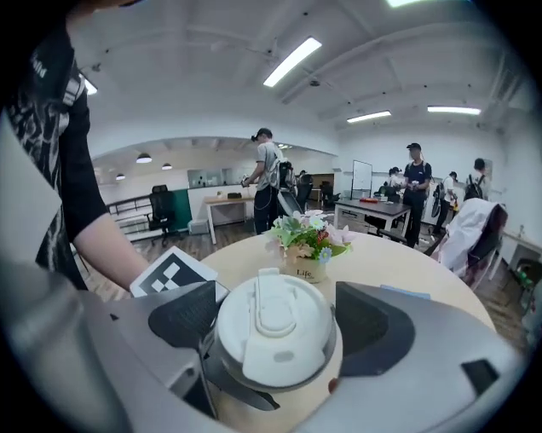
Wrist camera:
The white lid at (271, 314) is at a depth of 61mm.
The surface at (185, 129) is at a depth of 2358mm.
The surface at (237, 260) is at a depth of 464mm.
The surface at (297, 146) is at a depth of 3764mm.
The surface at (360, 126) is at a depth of 3649mm.
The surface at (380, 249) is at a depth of 458mm.
